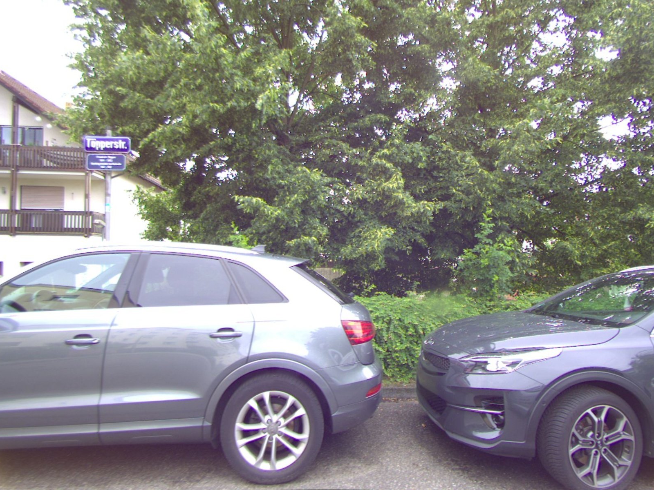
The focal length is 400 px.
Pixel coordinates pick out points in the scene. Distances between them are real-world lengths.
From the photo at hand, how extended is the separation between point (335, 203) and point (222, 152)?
1900 millimetres

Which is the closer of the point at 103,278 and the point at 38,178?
the point at 103,278

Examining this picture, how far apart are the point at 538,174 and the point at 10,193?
20.7 m

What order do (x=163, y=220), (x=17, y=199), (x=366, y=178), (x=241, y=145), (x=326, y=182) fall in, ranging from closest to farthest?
1. (x=241, y=145)
2. (x=366, y=178)
3. (x=326, y=182)
4. (x=163, y=220)
5. (x=17, y=199)

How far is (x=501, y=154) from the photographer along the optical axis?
20.1 feet

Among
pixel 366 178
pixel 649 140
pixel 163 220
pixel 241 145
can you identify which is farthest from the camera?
pixel 163 220

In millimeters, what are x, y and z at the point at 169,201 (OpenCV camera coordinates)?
(-4367, -1162, 11194)

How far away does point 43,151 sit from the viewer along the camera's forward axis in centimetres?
1816

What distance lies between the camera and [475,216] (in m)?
6.55

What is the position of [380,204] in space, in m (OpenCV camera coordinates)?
(0.87, -0.63, 6.53)

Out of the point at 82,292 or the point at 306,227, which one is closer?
the point at 82,292

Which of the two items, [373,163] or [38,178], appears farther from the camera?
[38,178]

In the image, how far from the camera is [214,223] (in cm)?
838

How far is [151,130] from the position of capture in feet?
16.8

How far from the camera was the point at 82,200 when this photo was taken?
59.5 ft

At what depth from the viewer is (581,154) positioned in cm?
855

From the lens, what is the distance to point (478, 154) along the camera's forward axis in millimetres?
7481

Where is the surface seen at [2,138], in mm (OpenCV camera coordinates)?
(-15883, -5014, 19946)

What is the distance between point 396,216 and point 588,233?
144 inches

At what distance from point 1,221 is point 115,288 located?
2184 centimetres

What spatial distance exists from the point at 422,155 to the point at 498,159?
1375 mm

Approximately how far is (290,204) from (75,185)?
18.4 metres

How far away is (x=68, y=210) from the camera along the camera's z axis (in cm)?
1817
